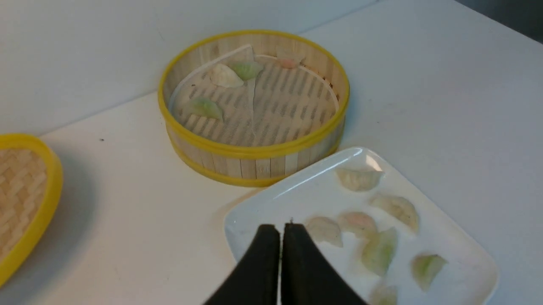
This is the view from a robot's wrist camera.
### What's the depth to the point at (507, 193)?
19.2 inches

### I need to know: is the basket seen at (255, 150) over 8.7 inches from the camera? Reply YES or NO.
YES

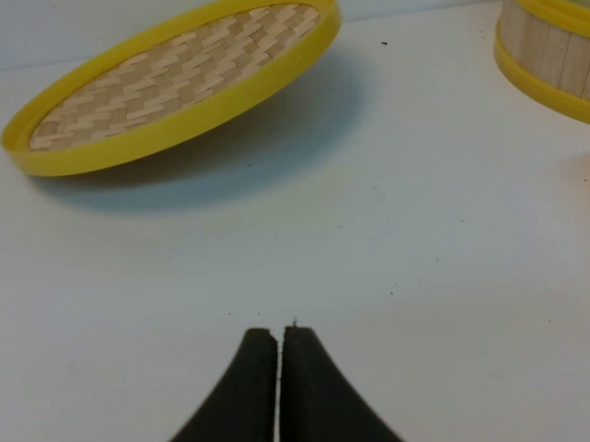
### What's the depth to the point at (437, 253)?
12.5 inches

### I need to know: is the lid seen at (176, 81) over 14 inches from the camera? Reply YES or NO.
YES

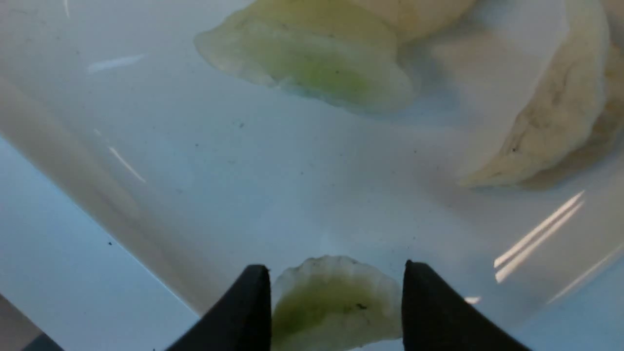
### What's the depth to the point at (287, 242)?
6.4 inches

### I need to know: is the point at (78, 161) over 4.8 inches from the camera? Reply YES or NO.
YES

